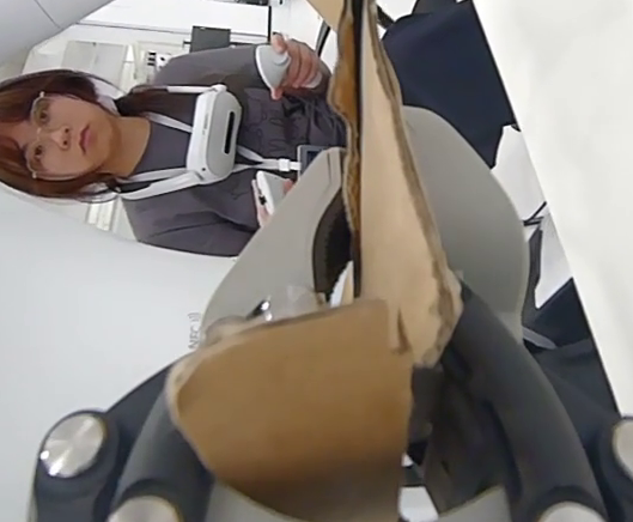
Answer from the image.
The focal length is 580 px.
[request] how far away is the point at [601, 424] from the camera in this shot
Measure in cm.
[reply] 7.5 cm.
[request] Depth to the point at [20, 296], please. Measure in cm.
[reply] 39.7 cm.
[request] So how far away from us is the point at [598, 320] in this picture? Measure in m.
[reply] 0.335 m.
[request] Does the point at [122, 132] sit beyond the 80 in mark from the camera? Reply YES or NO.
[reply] NO.
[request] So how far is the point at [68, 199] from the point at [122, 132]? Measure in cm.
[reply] 15.5 cm.
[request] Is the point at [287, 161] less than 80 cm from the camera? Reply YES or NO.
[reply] NO.
